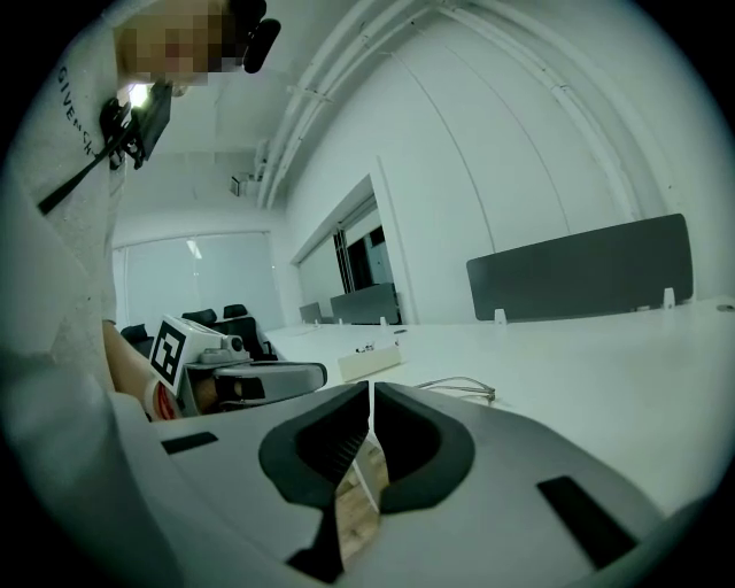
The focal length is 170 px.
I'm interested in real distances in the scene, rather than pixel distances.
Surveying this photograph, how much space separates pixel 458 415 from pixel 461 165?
974 millimetres

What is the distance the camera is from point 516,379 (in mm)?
246

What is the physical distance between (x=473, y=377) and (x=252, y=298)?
2.829 m

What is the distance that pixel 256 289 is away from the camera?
2.378 metres

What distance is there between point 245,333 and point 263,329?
12.35 inches

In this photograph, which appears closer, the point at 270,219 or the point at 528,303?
the point at 528,303

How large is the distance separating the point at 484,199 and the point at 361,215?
1.112 metres

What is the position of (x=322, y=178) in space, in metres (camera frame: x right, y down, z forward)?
(-0.515, -1.262, 1.625)

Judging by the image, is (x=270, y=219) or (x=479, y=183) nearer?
(x=479, y=183)

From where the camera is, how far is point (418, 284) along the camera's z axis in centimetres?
95.8

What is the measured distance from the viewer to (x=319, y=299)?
7.576ft

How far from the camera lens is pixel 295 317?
2.665 m

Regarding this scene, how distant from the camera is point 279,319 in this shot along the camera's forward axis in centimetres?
252.0

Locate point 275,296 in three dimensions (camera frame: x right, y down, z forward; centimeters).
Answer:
(-148.9, 1.3, 252.6)

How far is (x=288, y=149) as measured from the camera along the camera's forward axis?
1586 millimetres

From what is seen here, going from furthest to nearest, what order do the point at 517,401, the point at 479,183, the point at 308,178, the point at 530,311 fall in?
the point at 308,178
the point at 479,183
the point at 530,311
the point at 517,401

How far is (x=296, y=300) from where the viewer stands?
2711mm
